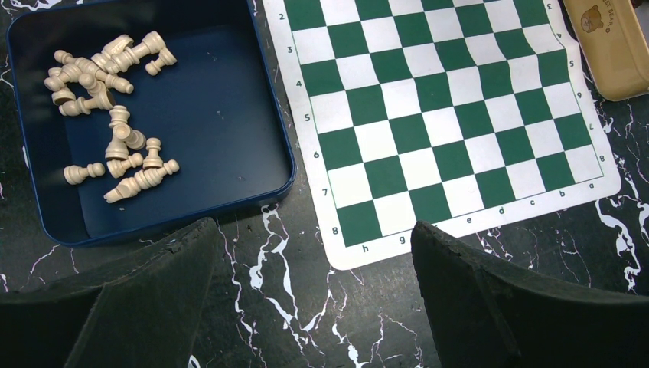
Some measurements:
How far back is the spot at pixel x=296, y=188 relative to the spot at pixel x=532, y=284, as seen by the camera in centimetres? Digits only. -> 23.4
